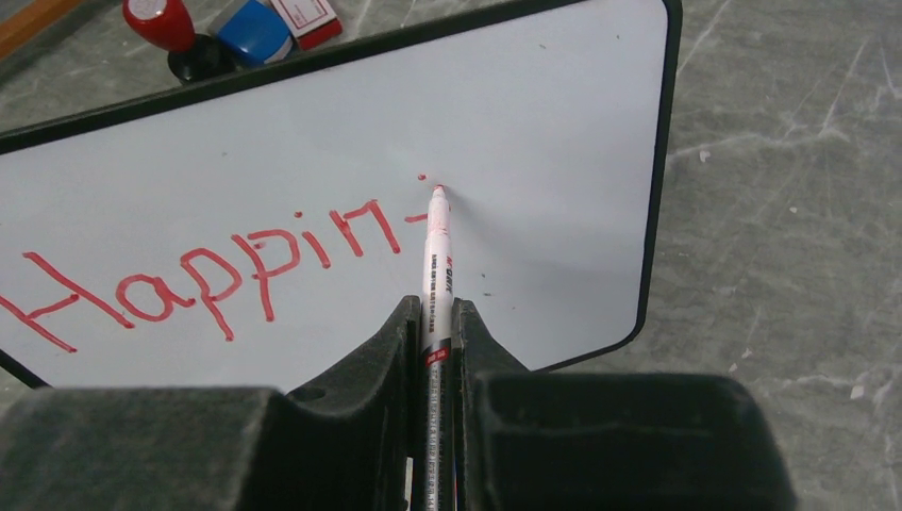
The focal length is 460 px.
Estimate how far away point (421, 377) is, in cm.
12.0
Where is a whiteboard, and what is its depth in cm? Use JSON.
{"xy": [167, 204], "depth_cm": 16.9}
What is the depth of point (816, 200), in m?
0.346
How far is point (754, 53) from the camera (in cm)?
37.2
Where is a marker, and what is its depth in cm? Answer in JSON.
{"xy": [433, 490], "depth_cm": 9.6}
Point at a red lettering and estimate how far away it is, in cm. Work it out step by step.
Pixel: (207, 298)
Edge pixels: (201, 301), (241, 278)
Span in the image = √((241 − 201)² + (301 − 278)²) = 46 px
Real span ≈ 2.1 cm
Distance = focal length × real span ÷ span in the image = 460 × 2.1 ÷ 46 = 21.0 cm
